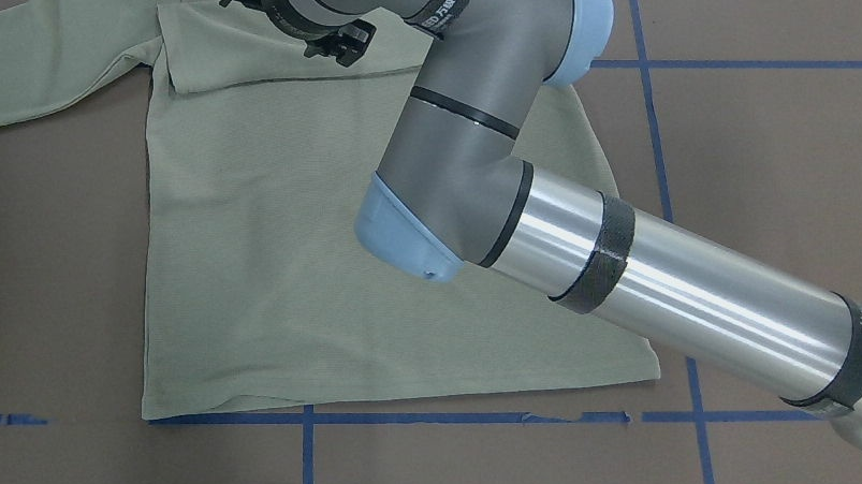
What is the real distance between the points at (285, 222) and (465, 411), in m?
0.272
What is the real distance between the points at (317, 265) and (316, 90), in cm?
20.8
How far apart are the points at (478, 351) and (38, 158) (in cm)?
53.2
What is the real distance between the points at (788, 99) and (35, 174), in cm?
88.3
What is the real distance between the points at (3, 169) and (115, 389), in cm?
28.3
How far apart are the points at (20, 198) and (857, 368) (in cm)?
76.7
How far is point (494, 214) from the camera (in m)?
0.458
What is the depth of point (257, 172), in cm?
85.1
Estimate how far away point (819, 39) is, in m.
0.927
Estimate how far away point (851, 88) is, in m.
0.896
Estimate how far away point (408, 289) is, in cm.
80.3
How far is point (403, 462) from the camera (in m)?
0.744
